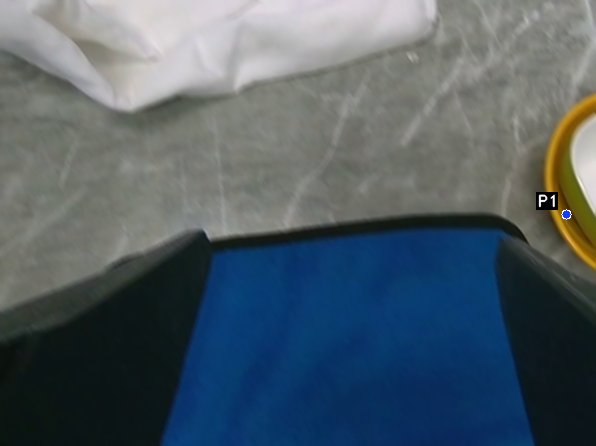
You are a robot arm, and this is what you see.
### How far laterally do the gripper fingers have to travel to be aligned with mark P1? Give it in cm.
For mark P1: 12.1 centimeters right.

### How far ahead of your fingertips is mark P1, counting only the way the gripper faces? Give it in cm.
I'd say 10.2 centimeters.

